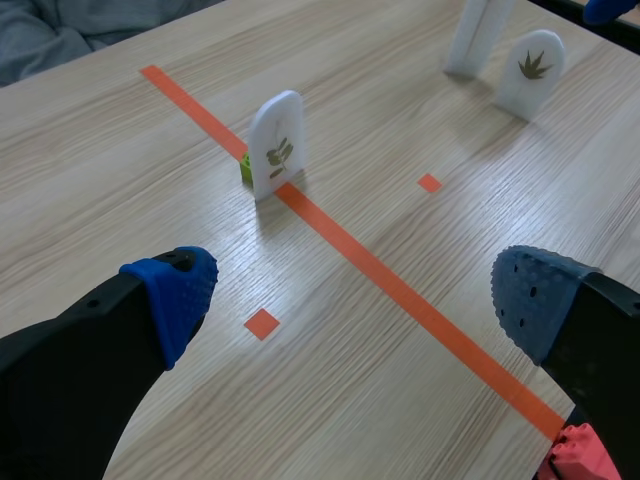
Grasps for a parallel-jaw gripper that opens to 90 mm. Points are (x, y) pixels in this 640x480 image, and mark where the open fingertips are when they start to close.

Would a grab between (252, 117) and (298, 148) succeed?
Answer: Yes

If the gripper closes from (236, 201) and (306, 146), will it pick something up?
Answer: No

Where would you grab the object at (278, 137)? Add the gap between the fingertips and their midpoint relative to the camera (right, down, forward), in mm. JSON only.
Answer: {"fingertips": [[241, 158], [309, 113]], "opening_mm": 75, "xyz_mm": [-37, -92, 318]}

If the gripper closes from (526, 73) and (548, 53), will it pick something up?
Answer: Yes

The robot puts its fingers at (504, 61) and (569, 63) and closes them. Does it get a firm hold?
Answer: Yes

